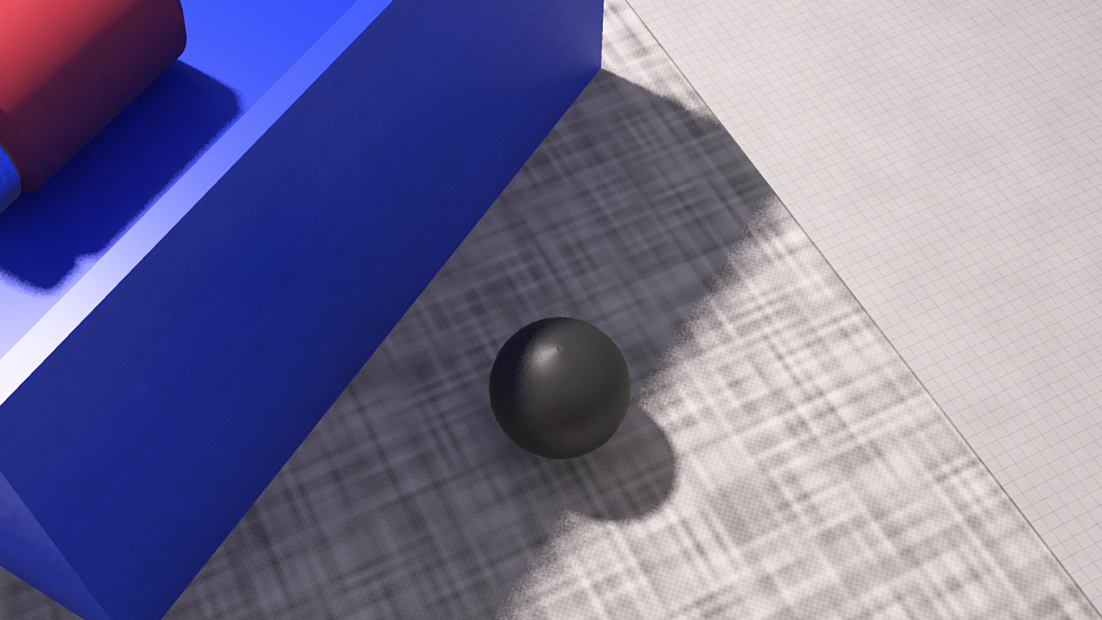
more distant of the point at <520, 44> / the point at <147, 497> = The point at <520, 44>.
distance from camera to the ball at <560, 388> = 0.35 metres.
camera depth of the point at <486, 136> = 0.41 metres.
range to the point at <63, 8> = 0.41 metres.
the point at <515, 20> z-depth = 0.39 metres.
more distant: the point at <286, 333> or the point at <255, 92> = The point at <255, 92>.
